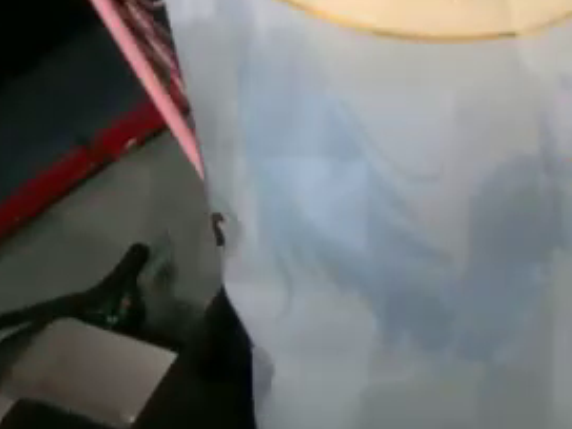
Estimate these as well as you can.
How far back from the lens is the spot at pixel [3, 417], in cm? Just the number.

83.2

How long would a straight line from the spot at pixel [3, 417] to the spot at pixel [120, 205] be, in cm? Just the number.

33.8

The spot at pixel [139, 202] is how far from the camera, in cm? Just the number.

106.2

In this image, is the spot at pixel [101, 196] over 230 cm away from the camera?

No.

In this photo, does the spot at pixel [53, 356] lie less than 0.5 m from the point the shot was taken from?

No.

